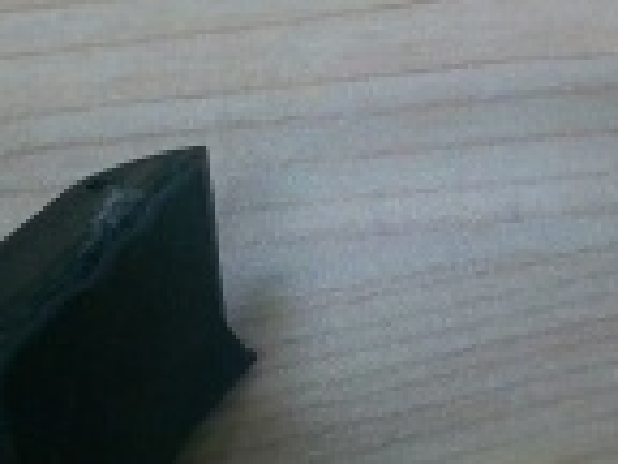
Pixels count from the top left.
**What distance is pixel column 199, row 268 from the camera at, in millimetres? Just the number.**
88

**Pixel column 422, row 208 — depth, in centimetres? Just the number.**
10.8

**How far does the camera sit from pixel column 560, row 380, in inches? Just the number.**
3.8

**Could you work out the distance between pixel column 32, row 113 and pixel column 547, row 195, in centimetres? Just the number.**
6.4

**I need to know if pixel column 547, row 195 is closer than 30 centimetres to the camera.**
Yep

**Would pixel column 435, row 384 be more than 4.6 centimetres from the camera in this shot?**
Yep

